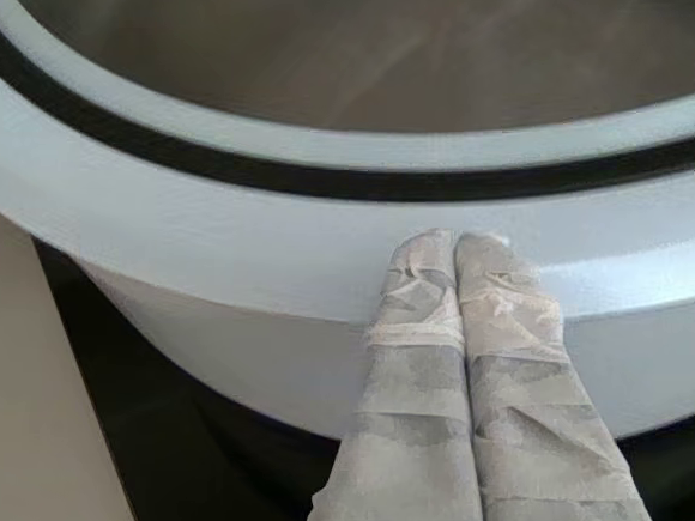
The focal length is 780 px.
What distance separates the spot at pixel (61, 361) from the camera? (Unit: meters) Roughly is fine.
Approximately 0.28 meters.
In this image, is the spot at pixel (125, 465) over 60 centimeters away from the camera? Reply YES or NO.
NO.
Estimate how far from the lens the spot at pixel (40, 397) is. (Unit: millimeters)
It's roughly 272 millimeters from the lens.
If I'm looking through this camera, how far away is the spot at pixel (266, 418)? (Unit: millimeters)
Around 247 millimeters.
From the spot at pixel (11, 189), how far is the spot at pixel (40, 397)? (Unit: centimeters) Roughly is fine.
Approximately 13 centimeters.
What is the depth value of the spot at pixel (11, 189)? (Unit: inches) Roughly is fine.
6 inches.
